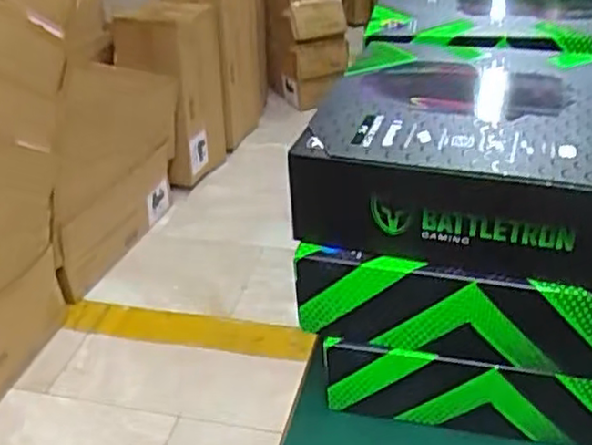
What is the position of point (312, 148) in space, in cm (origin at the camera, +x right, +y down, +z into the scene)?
(0.8, -3.5, 32.5)

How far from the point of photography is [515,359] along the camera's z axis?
33.6cm

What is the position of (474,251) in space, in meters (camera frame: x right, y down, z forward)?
(0.084, 0.014, 0.316)

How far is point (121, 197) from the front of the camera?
1.646 m

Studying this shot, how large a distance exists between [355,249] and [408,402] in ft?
0.325

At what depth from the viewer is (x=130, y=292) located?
159.6 cm

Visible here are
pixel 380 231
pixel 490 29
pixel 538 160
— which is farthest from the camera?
pixel 490 29

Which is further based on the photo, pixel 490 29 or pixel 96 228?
pixel 96 228

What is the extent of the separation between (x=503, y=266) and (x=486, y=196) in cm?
3.9

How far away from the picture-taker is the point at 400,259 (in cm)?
33.1

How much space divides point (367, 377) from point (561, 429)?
0.107m

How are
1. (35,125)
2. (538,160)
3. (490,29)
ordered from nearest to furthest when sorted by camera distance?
(538,160), (490,29), (35,125)

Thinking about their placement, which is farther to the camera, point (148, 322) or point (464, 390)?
point (148, 322)

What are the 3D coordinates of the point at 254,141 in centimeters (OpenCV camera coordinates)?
(-13.6, -26.4, 224.5)

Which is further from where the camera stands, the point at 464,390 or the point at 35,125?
the point at 35,125

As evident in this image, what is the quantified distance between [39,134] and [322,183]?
1124 millimetres

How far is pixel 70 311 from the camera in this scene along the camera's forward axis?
5.178 feet

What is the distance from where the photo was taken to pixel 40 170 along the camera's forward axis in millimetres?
1330

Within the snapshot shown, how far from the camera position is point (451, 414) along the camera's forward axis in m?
0.369

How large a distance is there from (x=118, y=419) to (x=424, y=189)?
3.763ft

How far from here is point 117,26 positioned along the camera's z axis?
170.9cm

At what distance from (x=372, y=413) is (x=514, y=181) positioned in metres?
0.166

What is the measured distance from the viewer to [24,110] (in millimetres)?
1274
